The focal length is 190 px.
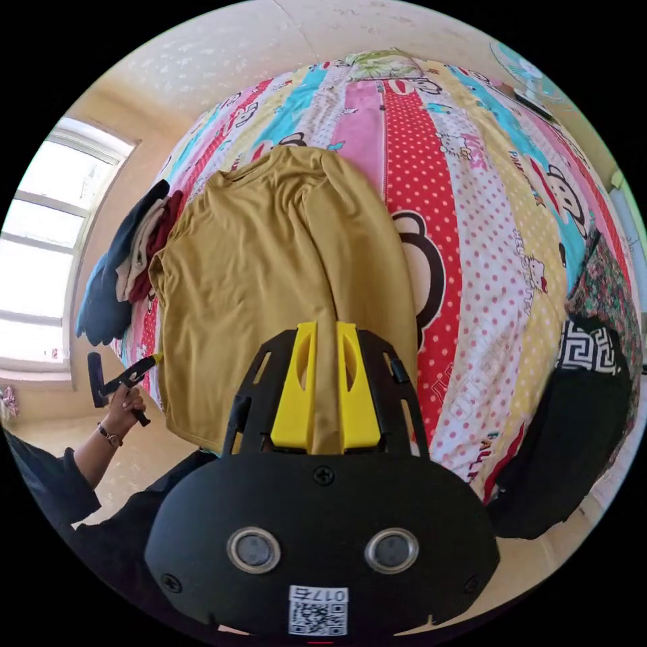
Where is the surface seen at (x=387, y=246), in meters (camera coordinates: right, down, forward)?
(0.103, -0.135, 0.274)

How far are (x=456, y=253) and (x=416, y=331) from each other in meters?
0.161

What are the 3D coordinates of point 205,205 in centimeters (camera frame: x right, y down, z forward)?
(-36.8, -39.1, 44.7)

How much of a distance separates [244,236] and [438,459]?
58.4 cm

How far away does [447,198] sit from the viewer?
25.9 cm

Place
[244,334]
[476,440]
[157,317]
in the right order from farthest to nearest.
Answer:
[157,317] > [244,334] > [476,440]

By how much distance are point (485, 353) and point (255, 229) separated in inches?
19.90

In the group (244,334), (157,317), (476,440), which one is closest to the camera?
(476,440)

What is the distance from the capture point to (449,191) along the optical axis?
0.256 m

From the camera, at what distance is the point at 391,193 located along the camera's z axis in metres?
0.294

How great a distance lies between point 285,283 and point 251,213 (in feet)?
0.727

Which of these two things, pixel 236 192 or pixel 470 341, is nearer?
pixel 470 341

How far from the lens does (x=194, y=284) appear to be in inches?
16.47

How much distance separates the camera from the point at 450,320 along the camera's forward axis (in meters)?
0.263

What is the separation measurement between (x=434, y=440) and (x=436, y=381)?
0.337ft

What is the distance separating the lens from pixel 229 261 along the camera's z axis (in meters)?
0.390

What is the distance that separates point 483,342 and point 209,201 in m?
0.756

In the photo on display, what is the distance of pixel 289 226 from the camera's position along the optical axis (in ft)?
1.131

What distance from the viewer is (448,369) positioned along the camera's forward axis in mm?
261

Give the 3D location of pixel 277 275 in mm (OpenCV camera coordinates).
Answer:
(-86, -103, 339)

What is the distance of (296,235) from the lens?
33.1 cm

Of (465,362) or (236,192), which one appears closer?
(465,362)

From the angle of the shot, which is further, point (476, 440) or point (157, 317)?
point (157, 317)
